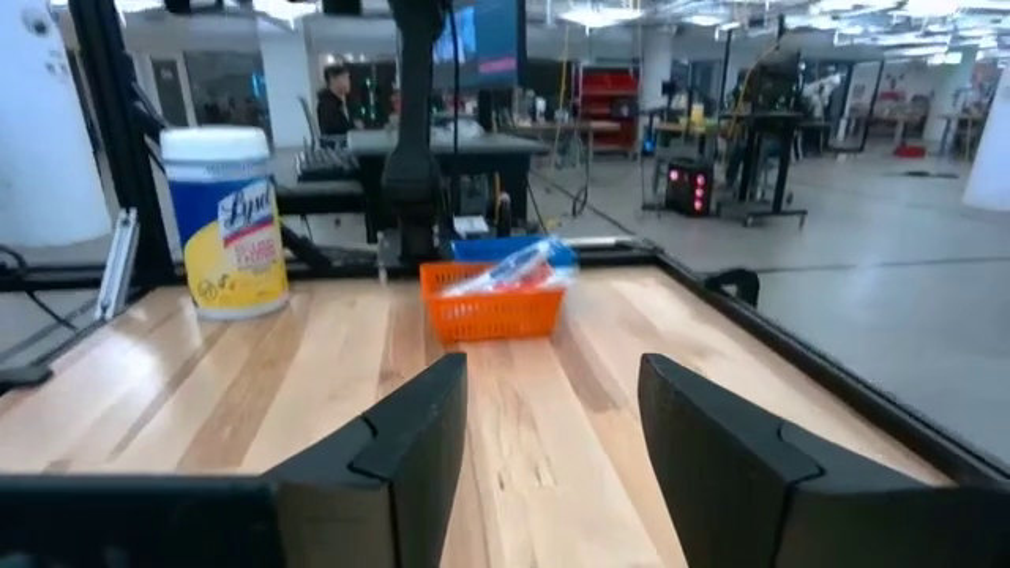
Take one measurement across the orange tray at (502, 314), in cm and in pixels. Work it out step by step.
True span: about 13.7 cm
Opposite edges: (425, 302), (561, 302)
Span in the image = 561 - 425 = 136 px
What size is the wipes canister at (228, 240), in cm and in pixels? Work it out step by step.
True span: about 20.8 cm
Opposite edges: (212, 128), (239, 317)
Span in the image = sqrt((239 - 212)^2 + (317 - 128)^2) = 191 px
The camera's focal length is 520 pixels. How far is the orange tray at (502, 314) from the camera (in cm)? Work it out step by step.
Depth = focal length * true span / span in the image = 520 * 13.7 / 136 = 52.4 cm
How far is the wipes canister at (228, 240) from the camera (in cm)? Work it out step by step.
Depth = focal length * true span / span in the image = 520 * 20.8 / 191 = 56.6 cm
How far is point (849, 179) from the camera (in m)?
5.50
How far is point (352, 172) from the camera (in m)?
1.16
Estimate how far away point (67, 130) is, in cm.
344.5
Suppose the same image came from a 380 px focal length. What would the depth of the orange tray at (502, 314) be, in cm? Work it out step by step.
Depth = focal length * true span / span in the image = 380 * 13.7 / 136 = 38.3 cm
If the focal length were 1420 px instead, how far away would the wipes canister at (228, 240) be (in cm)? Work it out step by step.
Depth = focal length * true span / span in the image = 1420 * 20.8 / 191 = 154.6 cm
